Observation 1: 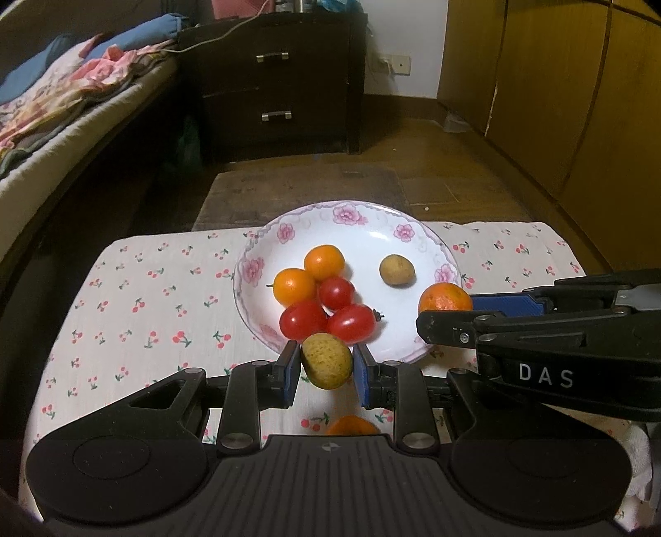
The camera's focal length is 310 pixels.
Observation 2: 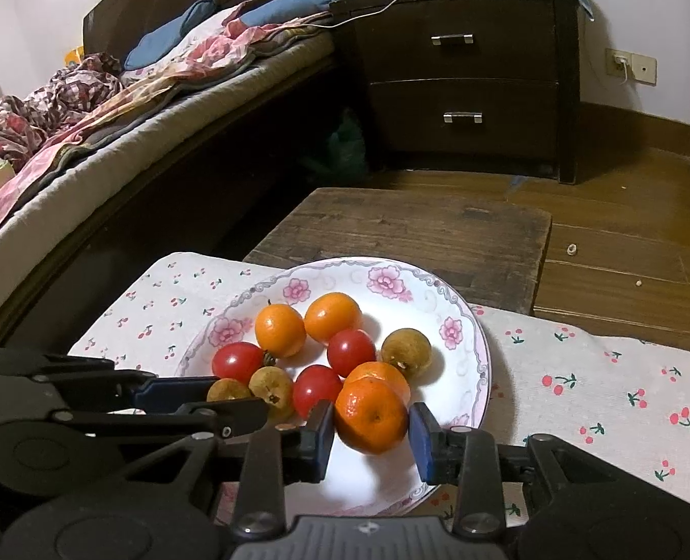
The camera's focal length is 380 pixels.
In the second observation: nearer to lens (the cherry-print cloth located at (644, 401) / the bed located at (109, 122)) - the cherry-print cloth
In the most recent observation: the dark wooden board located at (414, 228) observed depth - 351 millimeters
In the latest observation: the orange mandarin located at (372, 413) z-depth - 135 millimeters
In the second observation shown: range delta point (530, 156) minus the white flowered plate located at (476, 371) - 638 millimeters
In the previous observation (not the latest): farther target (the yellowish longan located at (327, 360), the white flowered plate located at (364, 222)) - the white flowered plate
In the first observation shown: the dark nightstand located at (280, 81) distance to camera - 785 millimeters
